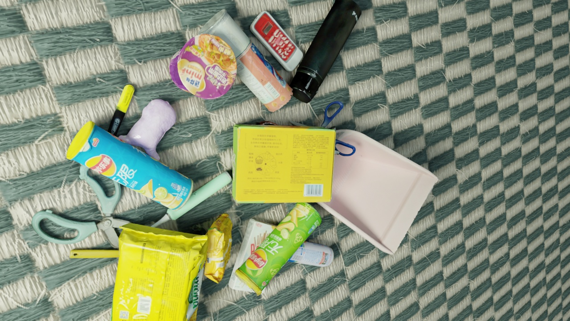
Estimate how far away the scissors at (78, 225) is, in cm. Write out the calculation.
Edges: (31, 221), (129, 221)
Physical span across the view ≈ 17.2 cm
Span in pixels = 129 − 31 = 98 px
Focal length ≈ 410 px
Depth = focal length × physical span / span in pixels = 410 × 17.2 / 98 = 72.0 cm
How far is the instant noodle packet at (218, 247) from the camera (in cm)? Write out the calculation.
Edges: (221, 214), (216, 283)
Physical span across the view ≈ 13.7 cm
Span in pixels = √((221 − 216)² + (283 − 214)²) = 69 px
Depth = focal length × physical span / span in pixels = 410 × 13.7 / 69 = 81.4 cm
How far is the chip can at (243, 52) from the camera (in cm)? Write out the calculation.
Edges: (209, 18), (285, 104)
Physical span across the view ≈ 23.0 cm
Span in pixels = √((285 − 209)² + (104 − 18)²) = 115 px
Depth = focal length × physical span / span in pixels = 410 × 23.0 / 115 = 82.0 cm
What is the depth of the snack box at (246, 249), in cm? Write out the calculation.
Edges: (262, 222), (239, 290)
Physical span across the view ≈ 16.2 cm
Span in pixels = √((262 − 239)² + (290 − 222)²) = 72 px
Depth = focal length × physical span / span in pixels = 410 × 16.2 / 72 = 92.2 cm
